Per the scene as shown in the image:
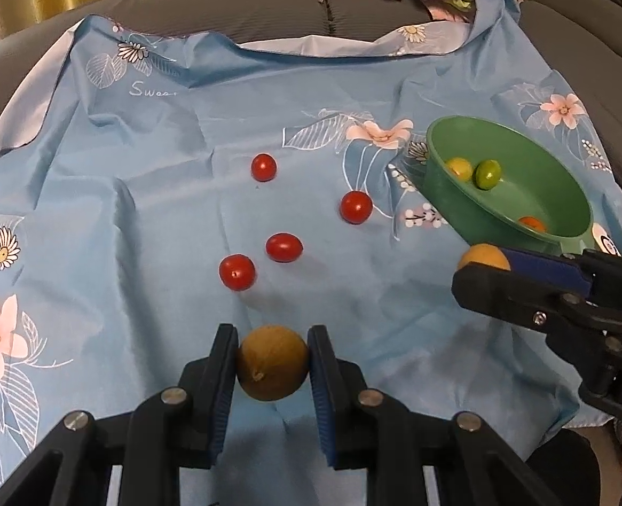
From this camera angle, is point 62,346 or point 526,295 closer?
point 526,295

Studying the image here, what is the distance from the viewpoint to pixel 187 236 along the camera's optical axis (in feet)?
0.95

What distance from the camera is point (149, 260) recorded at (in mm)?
268

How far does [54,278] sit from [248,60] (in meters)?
0.49

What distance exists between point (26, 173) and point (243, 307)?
0.37m

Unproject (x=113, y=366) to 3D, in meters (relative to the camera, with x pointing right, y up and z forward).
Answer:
(-0.143, -0.085, 0.198)

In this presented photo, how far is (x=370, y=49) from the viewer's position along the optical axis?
1.841ft

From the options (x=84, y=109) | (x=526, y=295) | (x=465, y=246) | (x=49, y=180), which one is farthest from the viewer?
(x=84, y=109)

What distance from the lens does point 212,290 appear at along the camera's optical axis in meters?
0.26

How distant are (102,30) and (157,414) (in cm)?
60.0

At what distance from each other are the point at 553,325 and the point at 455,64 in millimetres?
719

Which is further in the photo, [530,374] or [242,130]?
[242,130]

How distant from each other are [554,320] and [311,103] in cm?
46.0

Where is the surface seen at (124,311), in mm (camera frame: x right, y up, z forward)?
(-133, -42, 205)

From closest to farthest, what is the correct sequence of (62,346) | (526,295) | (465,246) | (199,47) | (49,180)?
(526,295), (62,346), (465,246), (49,180), (199,47)

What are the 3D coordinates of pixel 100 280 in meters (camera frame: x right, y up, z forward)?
(-0.174, -0.023, 0.231)

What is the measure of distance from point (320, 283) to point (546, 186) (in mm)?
314

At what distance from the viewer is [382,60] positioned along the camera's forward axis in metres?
0.59

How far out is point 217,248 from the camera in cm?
28.6

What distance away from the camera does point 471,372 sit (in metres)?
0.21

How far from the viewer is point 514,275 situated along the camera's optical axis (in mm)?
101

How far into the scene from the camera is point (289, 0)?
1.679 feet

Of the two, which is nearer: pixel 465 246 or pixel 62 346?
pixel 62 346
